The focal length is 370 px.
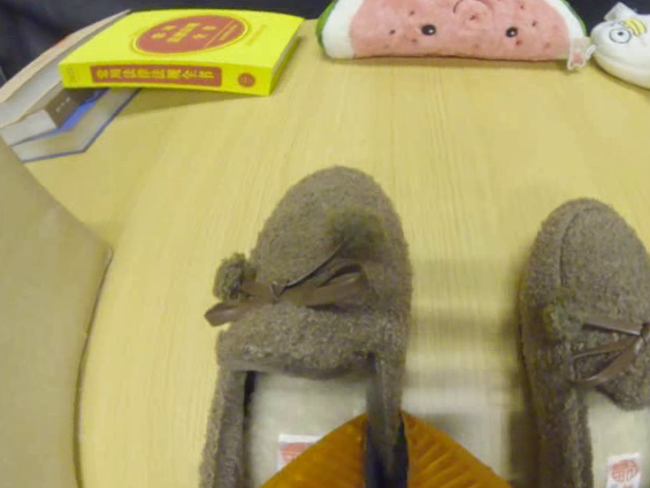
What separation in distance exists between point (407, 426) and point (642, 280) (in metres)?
0.141

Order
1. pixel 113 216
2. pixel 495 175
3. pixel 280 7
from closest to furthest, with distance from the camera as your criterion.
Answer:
pixel 495 175 → pixel 113 216 → pixel 280 7

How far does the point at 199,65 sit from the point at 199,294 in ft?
0.851

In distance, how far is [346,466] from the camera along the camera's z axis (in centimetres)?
9.6

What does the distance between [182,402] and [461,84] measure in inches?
14.93

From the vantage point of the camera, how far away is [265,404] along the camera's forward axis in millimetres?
146

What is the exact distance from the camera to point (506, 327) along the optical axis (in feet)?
0.580

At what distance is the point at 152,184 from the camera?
286 mm

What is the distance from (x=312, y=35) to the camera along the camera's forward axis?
42.3cm

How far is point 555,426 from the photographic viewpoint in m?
0.114

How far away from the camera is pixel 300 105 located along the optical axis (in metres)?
0.319

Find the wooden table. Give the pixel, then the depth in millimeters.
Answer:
[460, 147], 261 millimeters

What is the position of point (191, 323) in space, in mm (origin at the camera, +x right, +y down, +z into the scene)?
(-82, 53, 207)

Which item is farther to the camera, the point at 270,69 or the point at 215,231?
the point at 270,69

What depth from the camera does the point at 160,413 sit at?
0.579 feet

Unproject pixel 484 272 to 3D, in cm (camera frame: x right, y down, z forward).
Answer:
(9.1, 1.8, 19.7)

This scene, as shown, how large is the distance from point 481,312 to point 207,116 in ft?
1.020

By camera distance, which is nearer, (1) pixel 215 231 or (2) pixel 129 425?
(2) pixel 129 425
